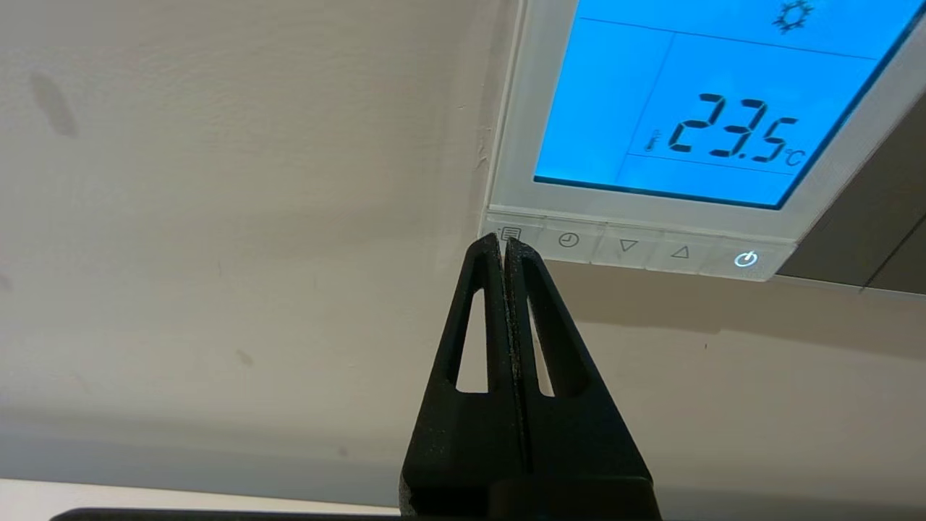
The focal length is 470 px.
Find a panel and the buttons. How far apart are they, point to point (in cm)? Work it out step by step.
Panel: pixel (517, 129), depth ≈ 10.5 cm
Buttons: pixel (628, 247), depth ≈ 12.6 cm
Gap across the image ≈ 4.1 cm
Depth gap = 12.6 - 10.5 = 2.1 cm
Total distance = √(gap across the image² + depth gap²) = √(4.1² + 2.1²) = 4.6 cm
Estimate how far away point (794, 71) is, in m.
0.095
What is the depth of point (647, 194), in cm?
11.6
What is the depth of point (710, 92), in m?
0.098
